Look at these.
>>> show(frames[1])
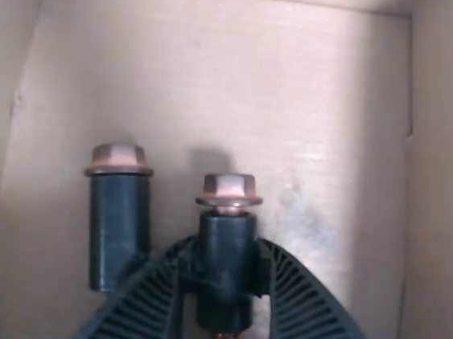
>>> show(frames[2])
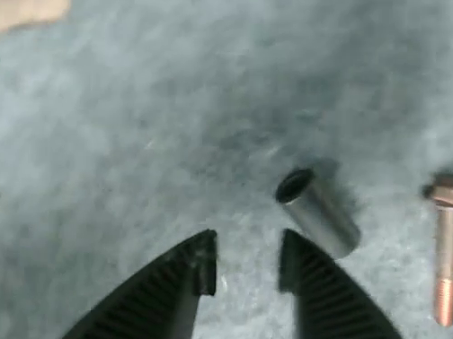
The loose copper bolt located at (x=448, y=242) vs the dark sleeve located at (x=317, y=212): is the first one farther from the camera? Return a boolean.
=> true
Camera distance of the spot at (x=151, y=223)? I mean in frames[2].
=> Approximately 148 mm.
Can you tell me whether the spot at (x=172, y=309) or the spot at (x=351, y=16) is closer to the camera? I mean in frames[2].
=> The spot at (x=172, y=309) is closest.
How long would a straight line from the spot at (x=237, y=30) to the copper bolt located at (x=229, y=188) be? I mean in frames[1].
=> It's about 74 mm.
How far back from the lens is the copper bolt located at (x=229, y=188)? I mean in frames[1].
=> About 103 mm from the camera.
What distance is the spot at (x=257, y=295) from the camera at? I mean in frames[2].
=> About 165 mm from the camera.
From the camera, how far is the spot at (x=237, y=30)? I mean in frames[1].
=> Maybe 146 mm.
